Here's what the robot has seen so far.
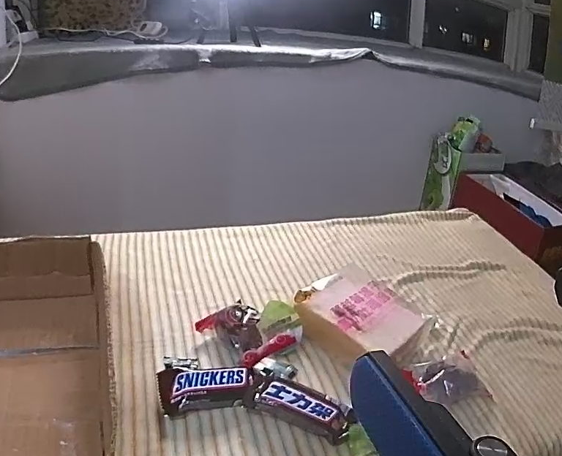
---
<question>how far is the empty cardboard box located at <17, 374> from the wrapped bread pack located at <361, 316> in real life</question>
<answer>0.286 m.</answer>
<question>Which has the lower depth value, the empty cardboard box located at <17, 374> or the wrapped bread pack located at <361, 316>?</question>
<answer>The empty cardboard box.</answer>
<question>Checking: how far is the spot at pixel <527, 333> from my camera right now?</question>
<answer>0.426 m.</answer>
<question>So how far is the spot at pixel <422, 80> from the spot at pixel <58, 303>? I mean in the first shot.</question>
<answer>0.979 m.</answer>
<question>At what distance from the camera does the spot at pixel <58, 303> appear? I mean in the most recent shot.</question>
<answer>0.377 m.</answer>
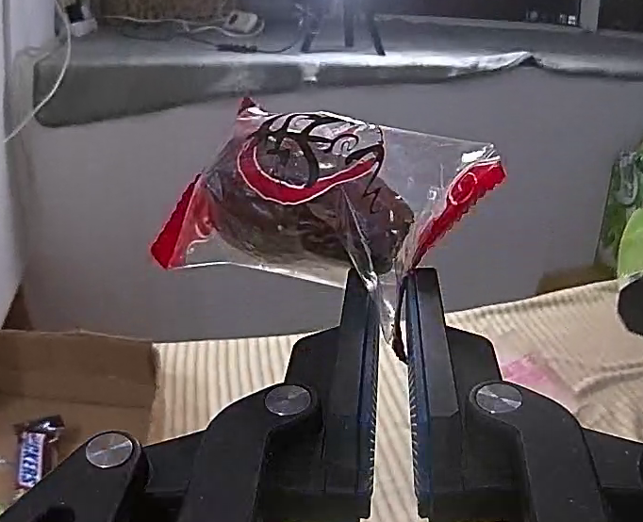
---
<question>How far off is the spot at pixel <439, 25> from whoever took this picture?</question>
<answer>1.488 m.</answer>
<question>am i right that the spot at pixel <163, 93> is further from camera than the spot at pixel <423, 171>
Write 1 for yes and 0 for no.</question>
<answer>1</answer>
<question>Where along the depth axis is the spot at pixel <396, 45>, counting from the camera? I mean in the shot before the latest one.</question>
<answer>1.751 m.</answer>
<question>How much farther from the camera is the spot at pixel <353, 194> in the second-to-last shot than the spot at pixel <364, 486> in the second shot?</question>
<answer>1.049 m.</answer>
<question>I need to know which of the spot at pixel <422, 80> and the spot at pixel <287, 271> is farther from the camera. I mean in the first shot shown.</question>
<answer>The spot at pixel <422, 80>.</answer>
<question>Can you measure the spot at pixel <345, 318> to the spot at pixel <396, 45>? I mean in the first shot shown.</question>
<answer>1.668 m.</answer>
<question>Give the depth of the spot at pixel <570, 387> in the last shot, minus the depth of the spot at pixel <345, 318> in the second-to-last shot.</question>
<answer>0.079 m.</answer>
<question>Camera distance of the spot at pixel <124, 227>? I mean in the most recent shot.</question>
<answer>0.879 m.</answer>
